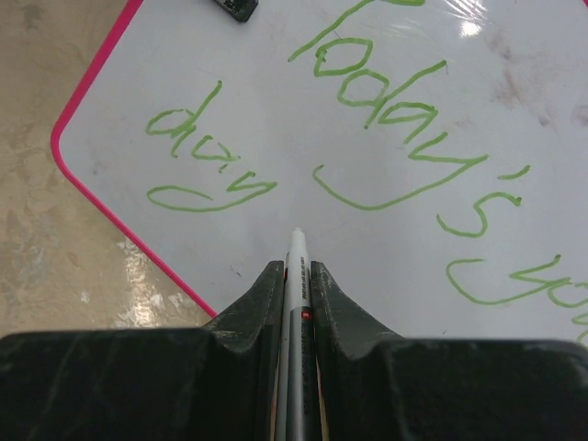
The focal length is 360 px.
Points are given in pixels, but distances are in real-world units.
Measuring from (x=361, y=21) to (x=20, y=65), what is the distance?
0.28m

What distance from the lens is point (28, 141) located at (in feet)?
0.94

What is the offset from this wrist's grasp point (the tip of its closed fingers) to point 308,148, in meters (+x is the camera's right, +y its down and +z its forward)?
(0.005, -0.063, 0.060)

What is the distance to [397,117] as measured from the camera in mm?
194

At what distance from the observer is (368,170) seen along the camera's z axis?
20.8 centimetres

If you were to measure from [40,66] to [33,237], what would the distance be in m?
0.14

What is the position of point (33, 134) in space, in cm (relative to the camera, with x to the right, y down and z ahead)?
(-21.6, -7.4, 28.8)

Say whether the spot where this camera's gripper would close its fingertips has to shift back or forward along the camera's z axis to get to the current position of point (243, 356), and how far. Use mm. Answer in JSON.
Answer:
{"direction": "back", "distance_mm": 103}

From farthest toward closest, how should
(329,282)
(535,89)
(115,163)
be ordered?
1. (115,163)
2. (535,89)
3. (329,282)

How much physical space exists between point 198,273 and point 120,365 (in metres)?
0.23

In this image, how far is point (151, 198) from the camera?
24.0cm

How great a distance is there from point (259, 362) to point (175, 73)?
195mm

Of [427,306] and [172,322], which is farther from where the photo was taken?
[172,322]

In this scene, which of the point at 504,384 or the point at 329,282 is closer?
the point at 504,384

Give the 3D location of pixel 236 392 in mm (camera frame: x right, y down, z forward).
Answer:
(-9, 24, 51)

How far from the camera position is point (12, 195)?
11.03 inches

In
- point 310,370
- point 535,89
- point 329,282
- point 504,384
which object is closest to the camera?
point 504,384

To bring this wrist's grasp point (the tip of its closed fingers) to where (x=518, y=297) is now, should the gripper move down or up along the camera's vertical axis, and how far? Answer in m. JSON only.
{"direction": "down", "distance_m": 0.026}

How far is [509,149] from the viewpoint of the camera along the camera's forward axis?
0.19m

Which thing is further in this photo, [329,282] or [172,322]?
[172,322]

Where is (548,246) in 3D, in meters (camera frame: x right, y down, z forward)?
(0.143, 0.012, 0.206)

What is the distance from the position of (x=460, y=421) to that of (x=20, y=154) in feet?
1.17

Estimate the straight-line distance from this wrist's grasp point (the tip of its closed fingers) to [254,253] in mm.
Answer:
99

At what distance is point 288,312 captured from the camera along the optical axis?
113 mm

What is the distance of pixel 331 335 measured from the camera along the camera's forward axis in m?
0.08

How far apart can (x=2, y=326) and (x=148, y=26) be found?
24.3cm

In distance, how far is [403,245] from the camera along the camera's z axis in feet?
0.73
